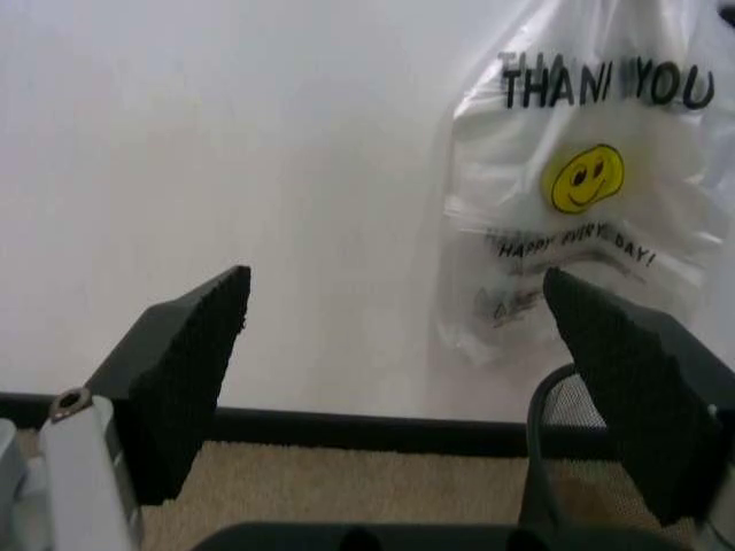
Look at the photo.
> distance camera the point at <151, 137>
0.447 m
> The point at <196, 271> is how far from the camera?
0.504 m
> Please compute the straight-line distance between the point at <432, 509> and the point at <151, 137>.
0.528 m
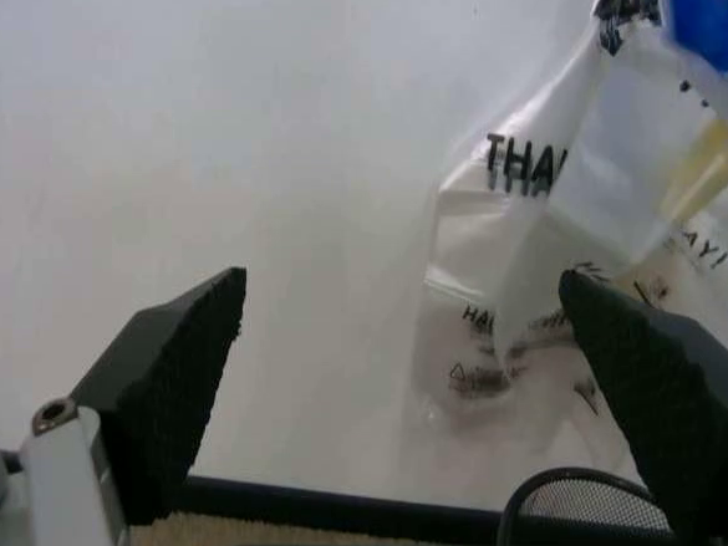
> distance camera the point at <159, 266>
0.491 m
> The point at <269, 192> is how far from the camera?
0.468 m
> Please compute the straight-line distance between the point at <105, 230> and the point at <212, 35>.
0.217 m
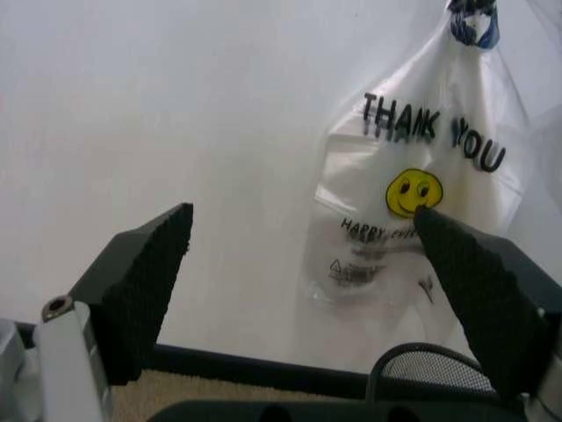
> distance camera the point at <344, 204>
0.448 m
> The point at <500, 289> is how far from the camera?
0.080 m
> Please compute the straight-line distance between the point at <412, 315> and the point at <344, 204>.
0.253 m
